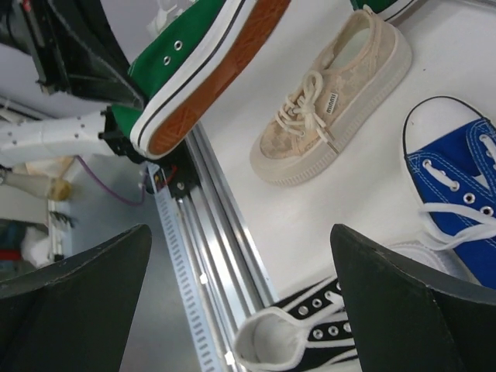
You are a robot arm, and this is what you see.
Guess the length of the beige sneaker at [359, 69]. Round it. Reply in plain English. 24 cm.
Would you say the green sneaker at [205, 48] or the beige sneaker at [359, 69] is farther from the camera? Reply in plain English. The beige sneaker, I'd say.
